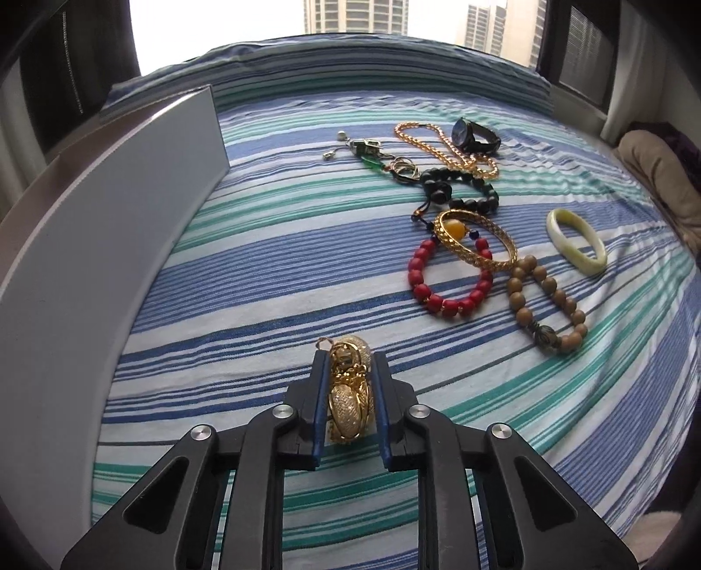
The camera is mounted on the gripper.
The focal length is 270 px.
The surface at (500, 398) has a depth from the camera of 120 mm.
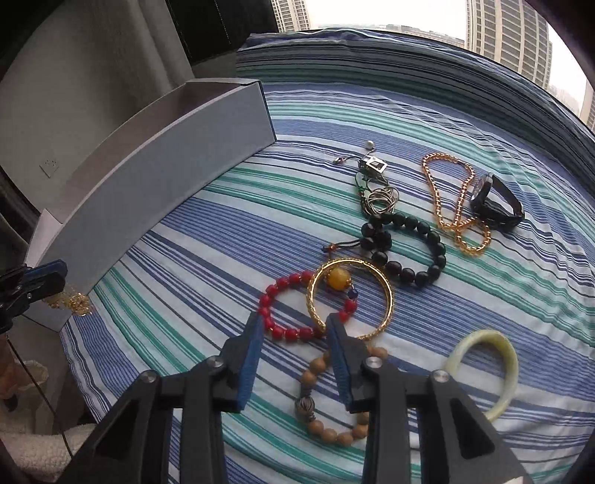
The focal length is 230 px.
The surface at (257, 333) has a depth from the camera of 103 mm.
